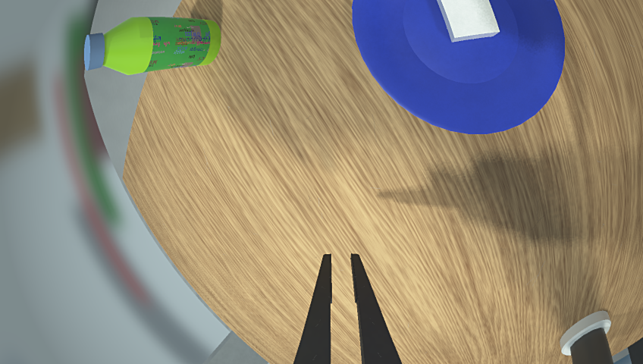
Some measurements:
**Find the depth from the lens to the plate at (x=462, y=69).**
126 millimeters

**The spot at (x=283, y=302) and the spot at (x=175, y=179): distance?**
268 millimeters

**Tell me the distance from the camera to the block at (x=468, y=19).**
97 millimeters

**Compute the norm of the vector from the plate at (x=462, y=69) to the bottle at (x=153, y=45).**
237 millimeters

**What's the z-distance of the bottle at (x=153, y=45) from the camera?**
134 millimeters

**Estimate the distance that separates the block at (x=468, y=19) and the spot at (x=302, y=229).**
241 millimeters

